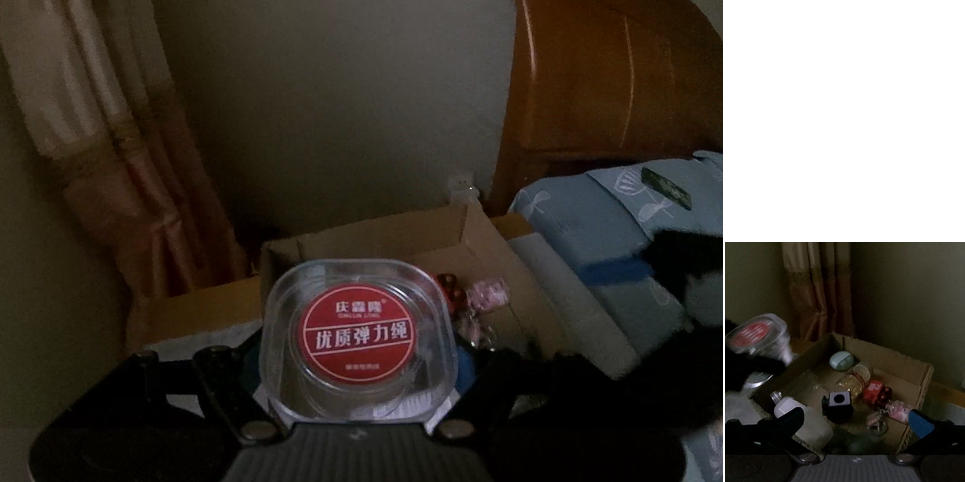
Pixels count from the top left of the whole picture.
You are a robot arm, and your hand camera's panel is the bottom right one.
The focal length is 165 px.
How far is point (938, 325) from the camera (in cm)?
66.8
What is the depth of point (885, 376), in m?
0.370
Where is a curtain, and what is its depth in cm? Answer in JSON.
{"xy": [816, 280], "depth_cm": 48.2}
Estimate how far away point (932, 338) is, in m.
0.721
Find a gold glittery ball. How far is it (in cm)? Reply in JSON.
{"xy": [851, 385], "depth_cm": 29.4}
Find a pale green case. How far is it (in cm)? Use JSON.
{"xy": [841, 360], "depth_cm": 36.5}
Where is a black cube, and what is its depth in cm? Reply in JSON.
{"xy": [838, 403], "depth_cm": 24.7}
